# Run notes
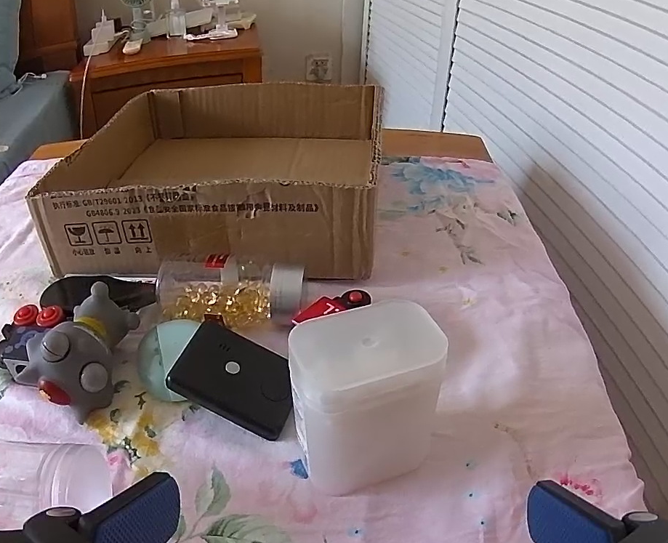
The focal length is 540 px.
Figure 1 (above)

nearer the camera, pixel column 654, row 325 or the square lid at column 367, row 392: The square lid at column 367, row 392.
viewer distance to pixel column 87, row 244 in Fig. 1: 0.37 m.
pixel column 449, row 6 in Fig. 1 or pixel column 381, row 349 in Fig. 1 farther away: Pixel column 449, row 6 in Fig. 1.
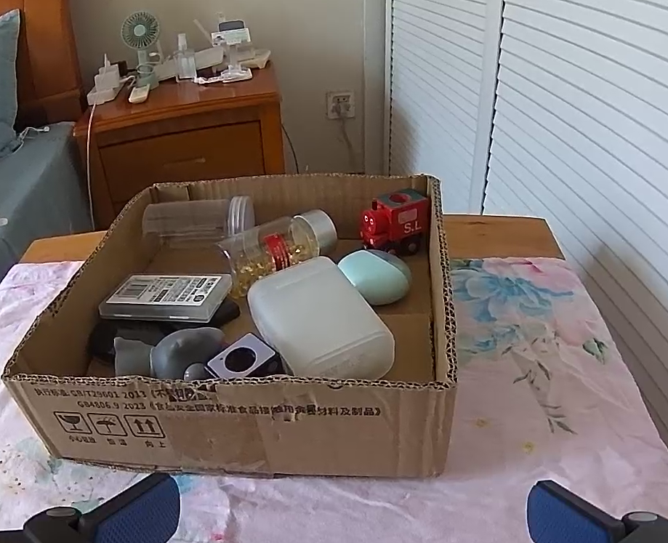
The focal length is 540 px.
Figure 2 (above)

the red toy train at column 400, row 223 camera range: 0.43 m.
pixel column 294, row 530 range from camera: 0.27 m.
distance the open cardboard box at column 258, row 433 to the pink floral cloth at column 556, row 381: 0.20 m.
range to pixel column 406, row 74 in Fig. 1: 1.23 m.
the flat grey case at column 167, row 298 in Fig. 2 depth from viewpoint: 0.37 m.
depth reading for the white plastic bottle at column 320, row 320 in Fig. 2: 0.32 m.
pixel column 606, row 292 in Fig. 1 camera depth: 0.54 m.
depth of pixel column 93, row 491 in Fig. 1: 0.25 m.
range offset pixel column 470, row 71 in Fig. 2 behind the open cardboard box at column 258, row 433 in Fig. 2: 0.64 m.
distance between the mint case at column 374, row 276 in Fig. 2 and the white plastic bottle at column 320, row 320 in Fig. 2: 0.08 m.
